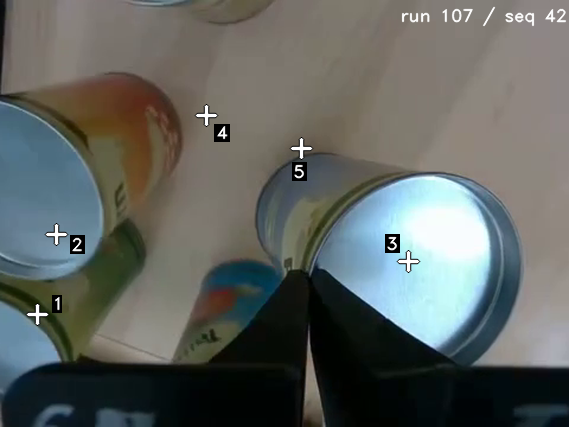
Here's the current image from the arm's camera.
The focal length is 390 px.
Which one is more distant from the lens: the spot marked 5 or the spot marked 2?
The spot marked 5.
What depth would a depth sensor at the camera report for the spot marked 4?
223 millimetres.
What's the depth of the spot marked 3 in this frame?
131 millimetres.
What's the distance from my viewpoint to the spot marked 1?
157 millimetres.
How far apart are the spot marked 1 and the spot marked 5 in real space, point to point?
157 millimetres.
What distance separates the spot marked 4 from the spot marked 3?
146 millimetres.
